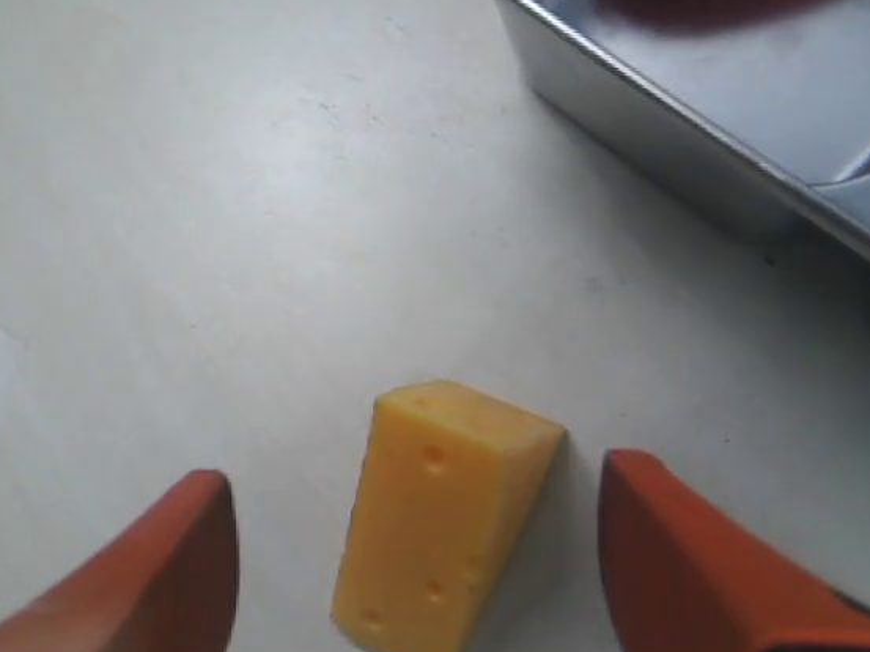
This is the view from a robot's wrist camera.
(1) sideways and vertical correction to aim the gripper at the lunch box located at (667, 115)?
A) 2.0 inches left / 2.2 inches up B) 2.0 inches left / 2.2 inches down C) 2.0 inches right / 2.2 inches down D) 2.0 inches right / 2.2 inches up
Solution: D)
(2) The lunch box located at (667, 115): how far in front of the fingers, along the direction the hand points?
A) 1.4 inches B) 2.4 inches
Solution: B)
(3) how far is the hand from the yellow cheese located at (439, 548) at the finger tips
A) 0.2 inches B) 0.4 inches C) 0.8 inches D) 1.7 inches
Solution: D)
